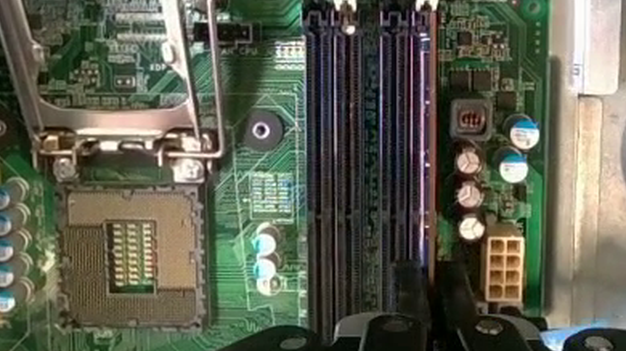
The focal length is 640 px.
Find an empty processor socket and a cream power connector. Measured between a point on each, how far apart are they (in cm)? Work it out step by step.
Empty processor socket: at (138, 252), depth ~ 18.0 cm
Cream power connector: at (501, 262), depth ~ 17.0 cm
Offset across the image ~ 10.2 cm
Depth offset = 18.0 - 17.0 = 1.0 cm
Distance = sqrt(offset across the image**2 + depth offset**2) = sqrt(10.2**2 + 1.0**2) = 10.2 cm
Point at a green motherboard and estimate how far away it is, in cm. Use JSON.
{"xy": [259, 61], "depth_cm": 17.6}
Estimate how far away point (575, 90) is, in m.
0.185
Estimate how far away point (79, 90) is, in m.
0.175
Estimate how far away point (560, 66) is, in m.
0.184
